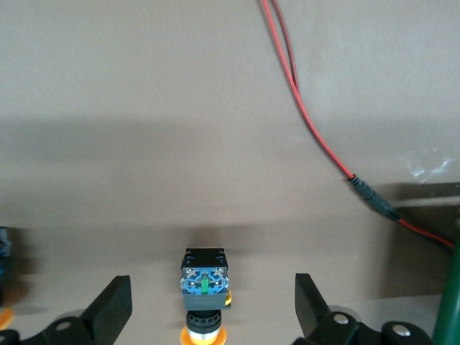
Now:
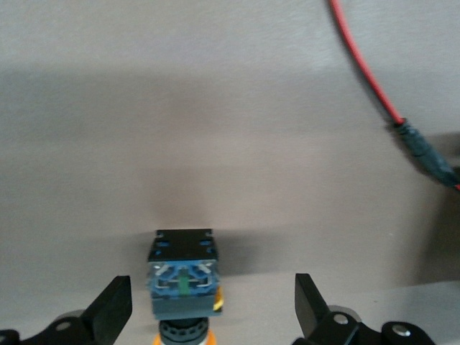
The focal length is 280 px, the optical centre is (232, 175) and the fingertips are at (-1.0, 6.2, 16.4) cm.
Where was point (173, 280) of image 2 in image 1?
[198, 281]
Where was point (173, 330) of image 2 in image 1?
[197, 319]
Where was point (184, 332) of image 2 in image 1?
[204, 320]
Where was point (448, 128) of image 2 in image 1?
[389, 180]
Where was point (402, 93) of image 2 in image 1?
[352, 158]
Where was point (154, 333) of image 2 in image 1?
[183, 326]
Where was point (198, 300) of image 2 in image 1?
[214, 296]
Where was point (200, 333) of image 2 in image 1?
[215, 323]
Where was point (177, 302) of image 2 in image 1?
[200, 297]
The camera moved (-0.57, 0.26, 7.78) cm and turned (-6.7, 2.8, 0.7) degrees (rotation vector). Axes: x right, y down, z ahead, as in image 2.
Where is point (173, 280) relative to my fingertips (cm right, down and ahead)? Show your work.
Same point in image 1: (198, 281)
Lens distortion: small
Corrected for the turn = (198, 281) rotated by (6.7, -2.8, -0.7) degrees = (187, 246)
Disparity in y = 246 − 280 = -34 px
Pixels from centre = 246 − 175 = 71 px
Depth = (focal length × move down − pixels from centre × move ahead) ÷ disparity = (280 × 0.26 − 71 × 7.78) ÷ (-34) = (72.8 − 552.38) ÷ (-34) = -479.58 ÷ (-34) = 14.1 cm
Right of the camera = (x − centre x) × depth ÷ focal length = (173 − 232) × 14.1 ÷ 280 = -3.0 cm
Down from the camera = (y − centre y) × depth ÷ focal length = (280 − 175) × 14.1 ÷ 280 = 5.3 cm
Offset = (right, down, depth) − fingertips = (-3.0, 5.3, 14.1) − (-1.0, 6.2, 16.4) = (-2.0, -0.9, -2.3) cm
Would the fingertips close on that exact spot? maybe
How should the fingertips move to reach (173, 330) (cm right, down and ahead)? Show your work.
Same point in image 1: (197, 319)
Lens distortion: small
Corrected for the turn = (197, 319) rotated by (6.7, -2.8, -0.7) degrees = (187, 281)
Disparity in y = 281 − 330 = -49 px
Pixels from centre = 281 − 175 = 106 px
Depth = (focal length × move down − pixels from centre × move ahead) ÷ disparity = (280 × 0.26 − 106 × 7.78) ÷ (-49) = (72.8 − 824.68) ÷ (-49) = -751.88 ÷ (-49) = 15.3 cm
Right of the camera = (x − centre x) × depth ÷ focal length = (173 − 232) × 15.3 ÷ 280 = -3.2 cm
Down from the camera = (y − centre y) × depth ÷ focal length = (330 − 175) × 15.3 ÷ 280 = 8.5 cm
Offset = (right, down, depth) − fingertips = (-3.2, 8.5, 15.3) − (-1.0, 6.2, 16.4) = (-2.2, 2.3, -1.1) cm
Would the fingertips close on that exact spot? no
